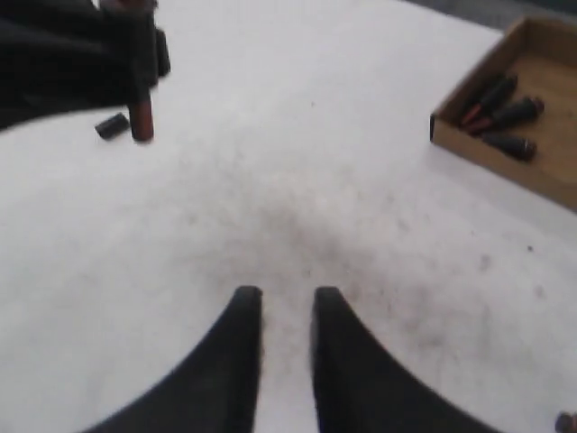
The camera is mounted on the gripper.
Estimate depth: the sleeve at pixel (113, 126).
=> Around 0.504 m.
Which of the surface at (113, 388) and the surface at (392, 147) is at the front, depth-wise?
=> the surface at (113, 388)
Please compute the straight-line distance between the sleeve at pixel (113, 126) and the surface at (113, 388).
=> Close to 0.282 m.
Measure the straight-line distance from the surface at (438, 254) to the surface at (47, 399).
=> Best guess: 0.340 m.
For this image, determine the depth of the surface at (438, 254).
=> Roughly 0.360 m.
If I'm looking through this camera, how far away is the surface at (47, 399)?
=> 0.364 m.
